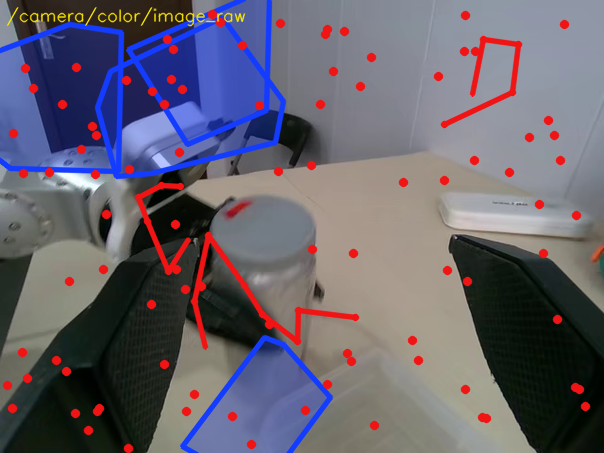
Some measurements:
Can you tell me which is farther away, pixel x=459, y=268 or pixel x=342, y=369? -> Pixel x=342, y=369
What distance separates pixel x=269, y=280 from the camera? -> Approximately 18.8 centimeters
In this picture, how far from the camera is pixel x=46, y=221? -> Approximately 23.1 centimeters
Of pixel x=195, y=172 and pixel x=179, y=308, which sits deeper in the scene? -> Pixel x=195, y=172
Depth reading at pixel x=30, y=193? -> Approximately 21.9 centimeters
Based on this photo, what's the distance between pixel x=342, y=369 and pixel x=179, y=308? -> Approximately 23.7 centimeters
